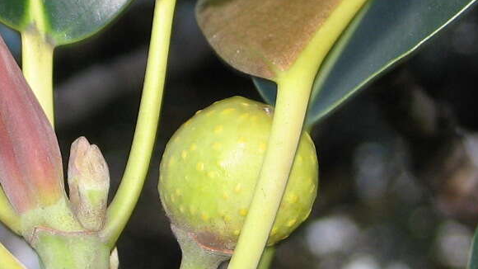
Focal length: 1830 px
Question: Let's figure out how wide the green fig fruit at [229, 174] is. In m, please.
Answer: My estimate is 0.023 m.

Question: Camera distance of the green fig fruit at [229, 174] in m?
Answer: 0.264 m.

